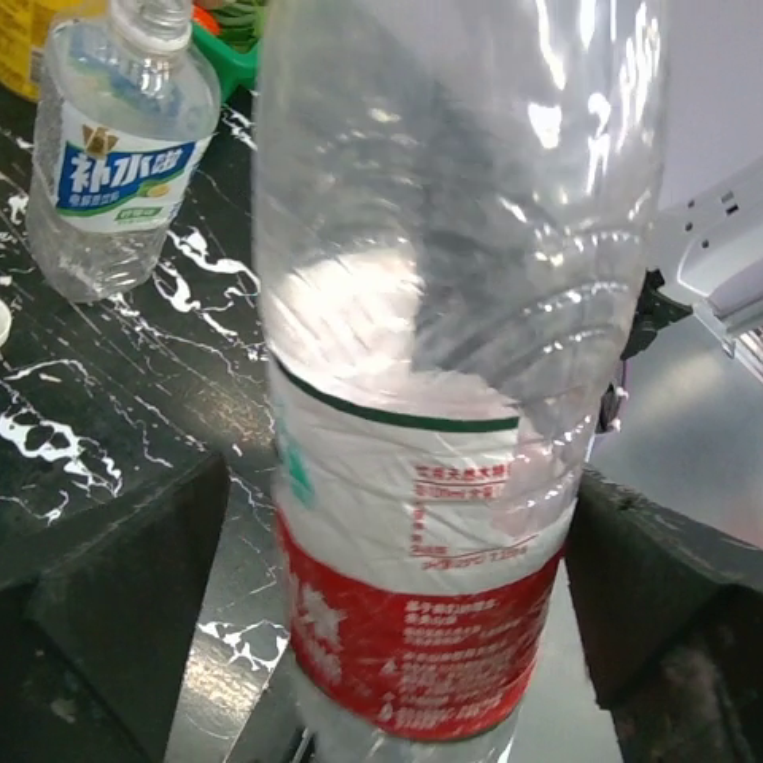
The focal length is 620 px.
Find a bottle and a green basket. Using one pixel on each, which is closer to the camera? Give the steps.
Bottle: at (131, 99), depth: about 25.8 cm
Green basket: at (234, 67), depth: about 44.4 cm
Compare the depths: 25.8 < 44.4
Closer: bottle
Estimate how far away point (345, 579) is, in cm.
9.9
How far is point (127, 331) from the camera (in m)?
0.384
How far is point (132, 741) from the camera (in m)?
0.099
